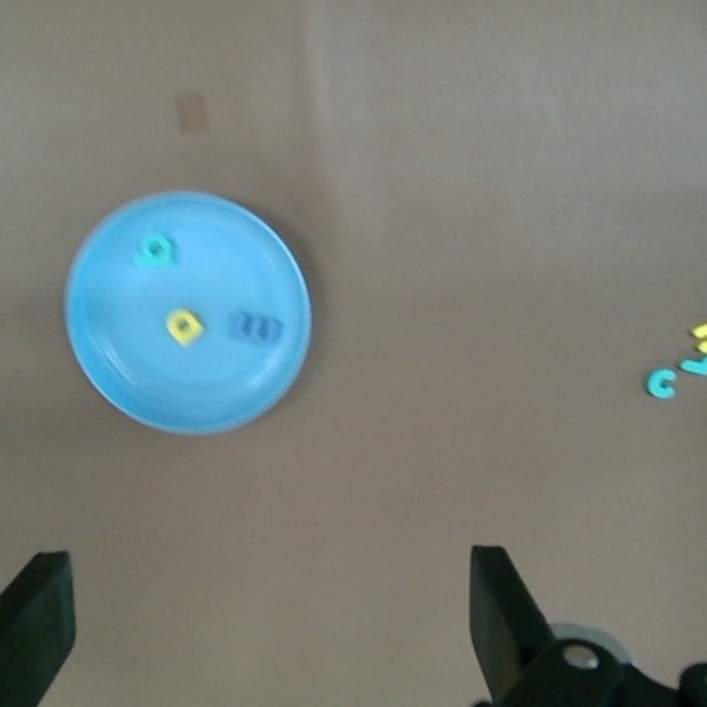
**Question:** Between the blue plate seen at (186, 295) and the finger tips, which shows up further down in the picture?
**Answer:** the finger tips

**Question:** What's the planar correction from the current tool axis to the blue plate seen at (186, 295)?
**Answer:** 10.0 centimetres to the left, 3.7 centimetres up

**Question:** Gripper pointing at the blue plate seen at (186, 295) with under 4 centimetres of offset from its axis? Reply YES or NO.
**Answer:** NO

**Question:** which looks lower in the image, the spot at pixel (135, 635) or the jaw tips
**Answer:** the spot at pixel (135, 635)

